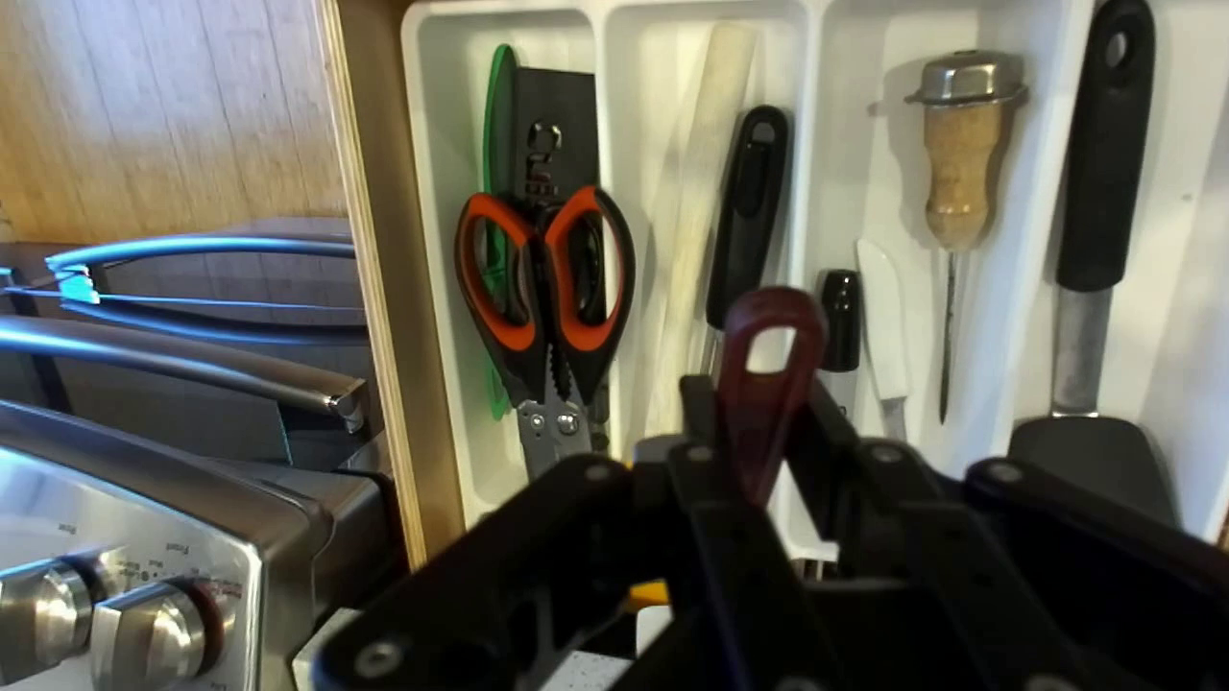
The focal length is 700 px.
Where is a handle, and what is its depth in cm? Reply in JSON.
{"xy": [753, 410], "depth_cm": 15.4}
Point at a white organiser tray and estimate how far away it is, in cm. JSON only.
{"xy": [811, 191], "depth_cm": 31.3}
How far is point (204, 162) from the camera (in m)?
1.510
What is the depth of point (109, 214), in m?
1.633
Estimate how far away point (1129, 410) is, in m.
0.339
